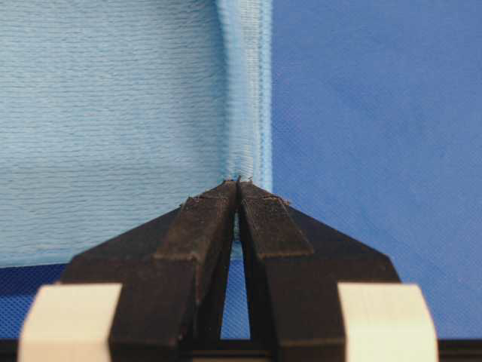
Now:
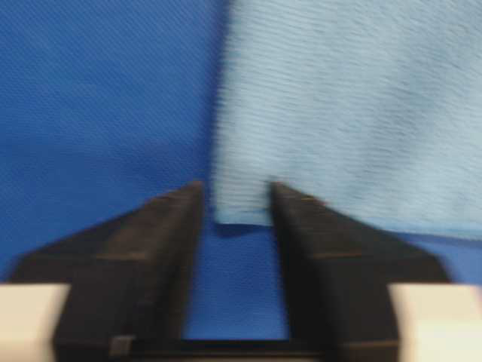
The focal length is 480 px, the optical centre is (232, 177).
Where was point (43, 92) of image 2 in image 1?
out of view
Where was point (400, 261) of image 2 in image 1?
on the gripper
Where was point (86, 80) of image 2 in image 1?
out of view
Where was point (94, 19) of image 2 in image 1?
out of view
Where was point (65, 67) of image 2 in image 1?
out of view
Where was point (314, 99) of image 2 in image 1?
out of view
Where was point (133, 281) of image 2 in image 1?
on the gripper
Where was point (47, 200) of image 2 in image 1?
out of view
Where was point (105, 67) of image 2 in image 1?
out of view
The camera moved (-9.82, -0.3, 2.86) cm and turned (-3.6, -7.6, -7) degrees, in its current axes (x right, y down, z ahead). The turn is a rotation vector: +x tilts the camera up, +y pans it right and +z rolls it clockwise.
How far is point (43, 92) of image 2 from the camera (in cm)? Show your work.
Match in image 1: out of view, so can't triangulate
Estimated depth: about 14.8 cm
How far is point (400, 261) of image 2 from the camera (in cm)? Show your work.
Match in image 1: it moves with the camera, so can't triangulate
Estimated depth: about 9.1 cm
